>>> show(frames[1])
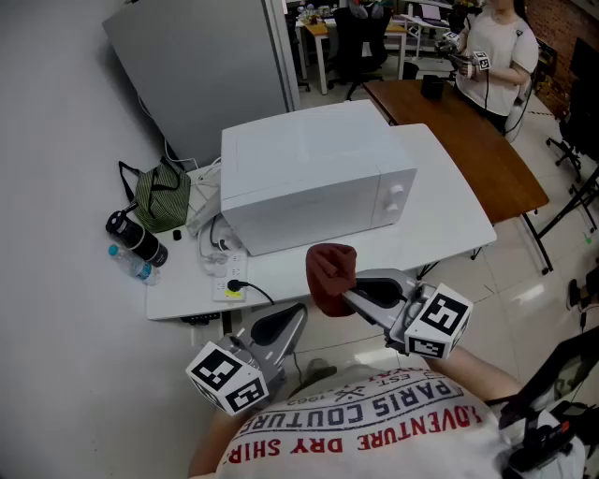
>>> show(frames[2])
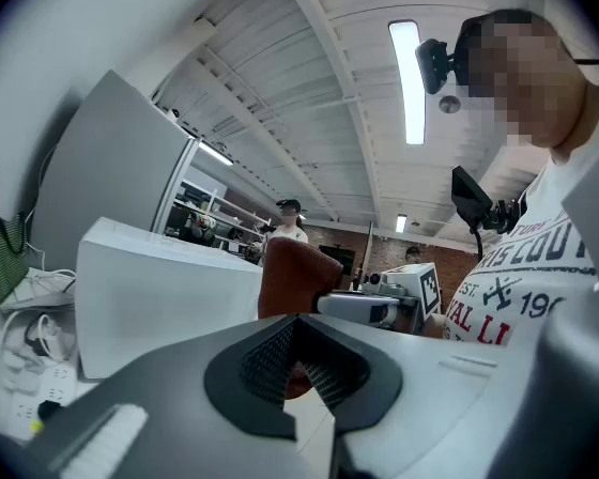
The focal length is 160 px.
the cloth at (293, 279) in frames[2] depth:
0.15 m
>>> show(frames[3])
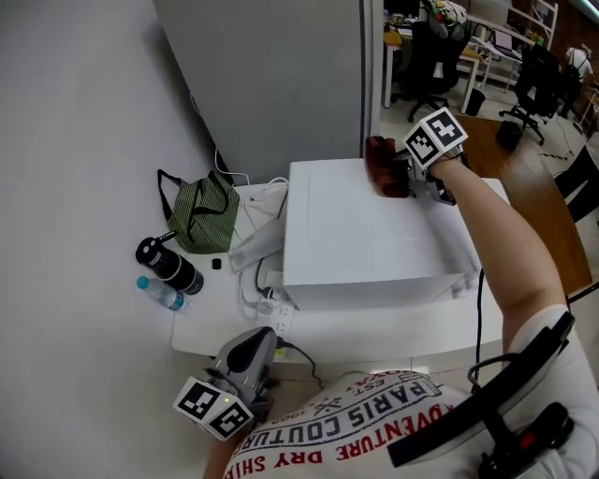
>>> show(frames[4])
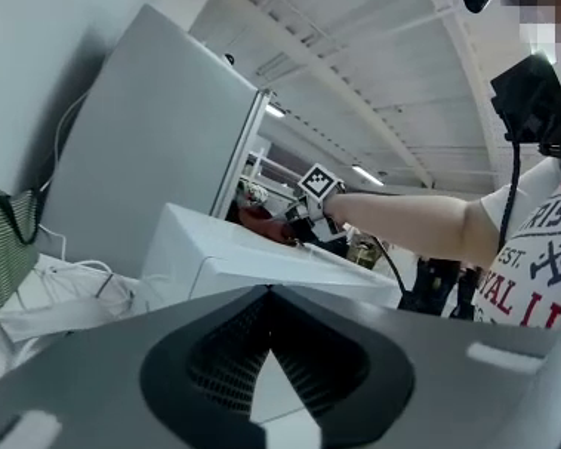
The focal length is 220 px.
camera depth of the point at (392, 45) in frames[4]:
1.61 m
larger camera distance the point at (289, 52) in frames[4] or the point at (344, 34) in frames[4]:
The point at (289, 52) in frames[4]
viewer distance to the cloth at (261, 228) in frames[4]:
0.53 m
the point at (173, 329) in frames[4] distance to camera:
0.07 m
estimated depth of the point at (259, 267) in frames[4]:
0.24 m
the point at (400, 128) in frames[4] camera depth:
3.09 m
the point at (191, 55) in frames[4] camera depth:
0.53 m
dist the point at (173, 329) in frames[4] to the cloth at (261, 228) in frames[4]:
0.46 m
